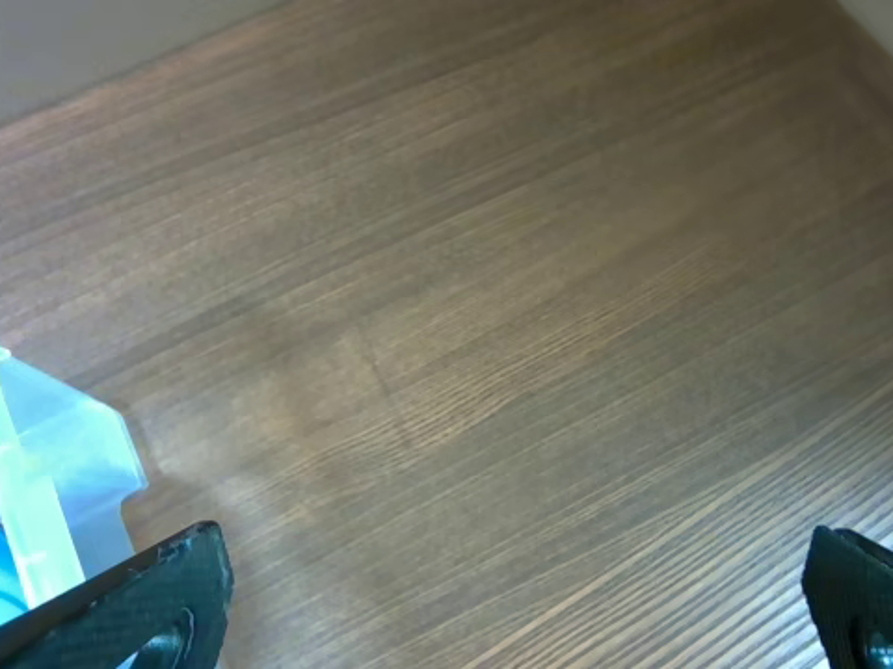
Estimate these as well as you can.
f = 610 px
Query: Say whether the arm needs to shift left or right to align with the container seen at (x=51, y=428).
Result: left
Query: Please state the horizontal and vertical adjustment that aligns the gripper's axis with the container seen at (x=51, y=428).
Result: 24.5 cm left / 9.9 cm down
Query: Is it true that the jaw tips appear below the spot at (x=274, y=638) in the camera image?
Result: no
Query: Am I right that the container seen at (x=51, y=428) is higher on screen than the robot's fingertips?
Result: yes
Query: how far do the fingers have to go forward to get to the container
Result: 18.2 cm
